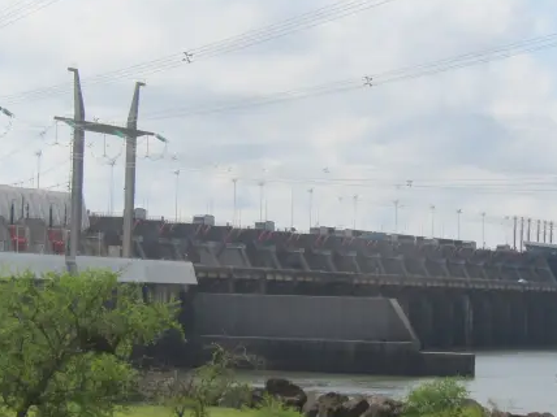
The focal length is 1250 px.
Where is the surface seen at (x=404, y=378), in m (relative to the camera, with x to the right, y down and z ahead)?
(7.01, 9.52, 69.26)

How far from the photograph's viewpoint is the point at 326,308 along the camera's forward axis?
76.1 meters

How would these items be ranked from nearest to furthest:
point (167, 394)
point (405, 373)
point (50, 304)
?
1. point (50, 304)
2. point (167, 394)
3. point (405, 373)

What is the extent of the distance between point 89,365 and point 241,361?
53.7m

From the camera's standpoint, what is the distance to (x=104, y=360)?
56.2ft

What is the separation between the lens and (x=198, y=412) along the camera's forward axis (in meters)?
23.4

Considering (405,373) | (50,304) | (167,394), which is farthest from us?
(405,373)

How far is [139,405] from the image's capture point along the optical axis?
124 feet

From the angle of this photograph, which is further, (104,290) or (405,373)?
(405,373)

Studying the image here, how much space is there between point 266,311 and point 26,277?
61.0 metres

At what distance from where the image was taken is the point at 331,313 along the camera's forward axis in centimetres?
7569

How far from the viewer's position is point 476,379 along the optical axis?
224 ft

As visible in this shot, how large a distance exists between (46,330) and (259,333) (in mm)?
61379

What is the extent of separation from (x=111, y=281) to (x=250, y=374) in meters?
52.1

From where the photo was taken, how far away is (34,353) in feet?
54.9

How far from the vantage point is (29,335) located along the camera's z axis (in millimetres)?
16777

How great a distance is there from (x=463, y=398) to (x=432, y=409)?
1766mm

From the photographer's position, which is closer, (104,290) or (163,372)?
(104,290)

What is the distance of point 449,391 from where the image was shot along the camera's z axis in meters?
31.8

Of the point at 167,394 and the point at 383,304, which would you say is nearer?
the point at 167,394

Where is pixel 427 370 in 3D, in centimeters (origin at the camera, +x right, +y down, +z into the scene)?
(853, 932, 7098)

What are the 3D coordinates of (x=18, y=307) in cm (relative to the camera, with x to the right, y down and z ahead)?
(-346, 132, 1686)

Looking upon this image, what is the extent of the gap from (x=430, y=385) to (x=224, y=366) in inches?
351
